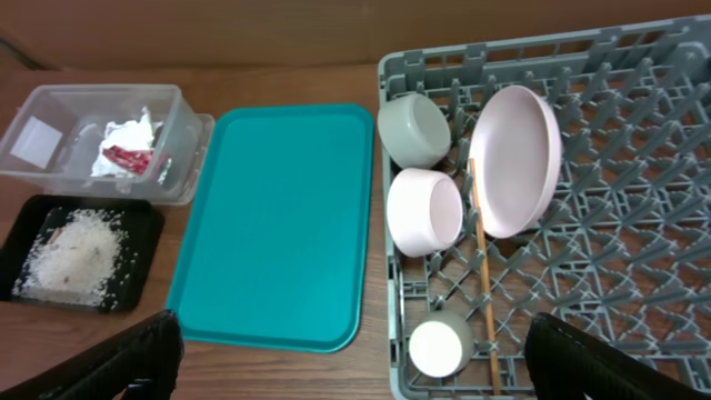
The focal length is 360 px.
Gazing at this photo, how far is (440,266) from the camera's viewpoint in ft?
1.702

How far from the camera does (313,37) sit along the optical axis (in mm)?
654

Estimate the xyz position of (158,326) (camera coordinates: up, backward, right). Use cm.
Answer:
(-3.0, -8.5, -4.6)

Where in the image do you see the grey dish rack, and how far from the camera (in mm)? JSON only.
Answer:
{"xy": [391, 335], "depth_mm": 399}

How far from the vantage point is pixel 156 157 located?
0.560 m

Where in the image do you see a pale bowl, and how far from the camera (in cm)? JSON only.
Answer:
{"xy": [424, 211], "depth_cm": 42.1}

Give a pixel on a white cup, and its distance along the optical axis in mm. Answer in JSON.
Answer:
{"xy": [439, 347], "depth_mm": 377}

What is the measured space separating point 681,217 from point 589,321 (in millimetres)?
183

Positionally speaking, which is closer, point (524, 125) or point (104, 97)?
point (524, 125)

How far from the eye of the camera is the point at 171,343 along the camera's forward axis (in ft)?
0.299

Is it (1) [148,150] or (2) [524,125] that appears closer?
(2) [524,125]

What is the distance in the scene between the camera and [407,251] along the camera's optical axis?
1.476 feet

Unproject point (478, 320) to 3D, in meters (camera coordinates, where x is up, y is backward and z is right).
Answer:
(-0.164, -0.481, 0.168)

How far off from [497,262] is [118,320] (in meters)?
0.590

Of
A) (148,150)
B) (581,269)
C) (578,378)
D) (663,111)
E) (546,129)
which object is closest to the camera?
(578,378)

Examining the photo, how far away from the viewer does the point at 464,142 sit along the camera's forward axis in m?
0.488

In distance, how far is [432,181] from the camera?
0.434 m

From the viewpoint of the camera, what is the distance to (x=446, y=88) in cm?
61.3

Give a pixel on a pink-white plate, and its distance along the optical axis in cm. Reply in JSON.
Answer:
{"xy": [513, 157], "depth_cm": 45.6}

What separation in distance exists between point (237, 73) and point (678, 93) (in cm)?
76.4

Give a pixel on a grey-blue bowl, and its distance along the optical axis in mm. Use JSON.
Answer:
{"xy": [413, 128], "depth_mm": 470}

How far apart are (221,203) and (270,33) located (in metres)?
0.324
